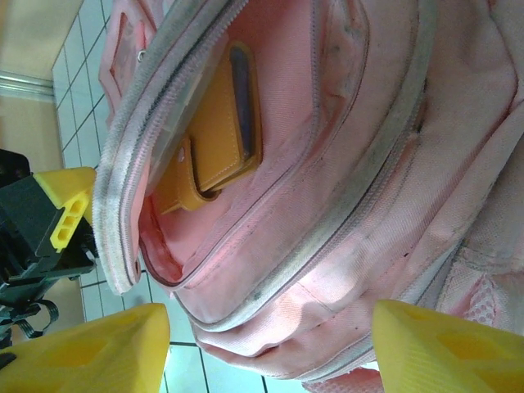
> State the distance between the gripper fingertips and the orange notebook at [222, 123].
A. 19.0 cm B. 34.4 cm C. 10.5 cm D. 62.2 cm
C. 10.5 cm
